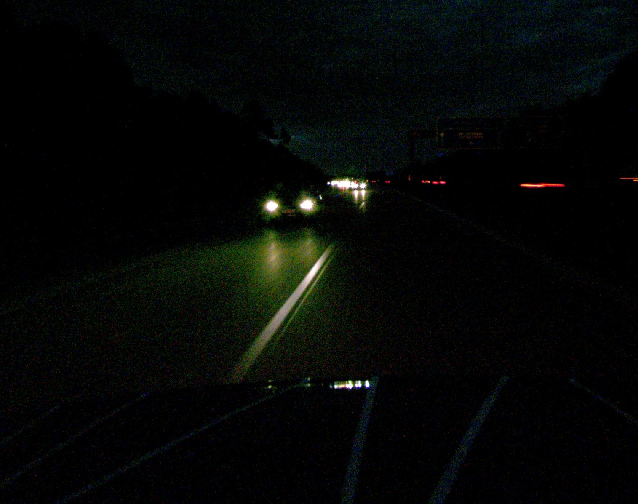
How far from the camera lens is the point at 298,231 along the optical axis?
1335 centimetres

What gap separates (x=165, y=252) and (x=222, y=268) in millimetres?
3249

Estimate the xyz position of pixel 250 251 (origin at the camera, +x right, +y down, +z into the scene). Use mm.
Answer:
(-1684, -31, 10099)

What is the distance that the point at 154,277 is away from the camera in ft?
26.0

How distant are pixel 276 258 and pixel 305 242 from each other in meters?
2.24

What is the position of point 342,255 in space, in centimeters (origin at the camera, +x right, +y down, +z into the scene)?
(54, 8, 884)

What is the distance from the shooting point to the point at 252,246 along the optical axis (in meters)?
11.0

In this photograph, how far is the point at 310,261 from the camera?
27.4 ft

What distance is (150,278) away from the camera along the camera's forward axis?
7891mm

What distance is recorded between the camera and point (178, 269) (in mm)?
8507

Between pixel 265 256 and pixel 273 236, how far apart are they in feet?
10.5

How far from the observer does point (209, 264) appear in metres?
8.76

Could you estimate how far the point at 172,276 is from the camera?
7955 millimetres

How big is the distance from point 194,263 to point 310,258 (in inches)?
99.7

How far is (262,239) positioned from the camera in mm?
12119

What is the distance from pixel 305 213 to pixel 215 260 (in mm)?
6364

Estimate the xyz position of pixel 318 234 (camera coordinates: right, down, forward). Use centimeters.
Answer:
(-2, -54, 1238)
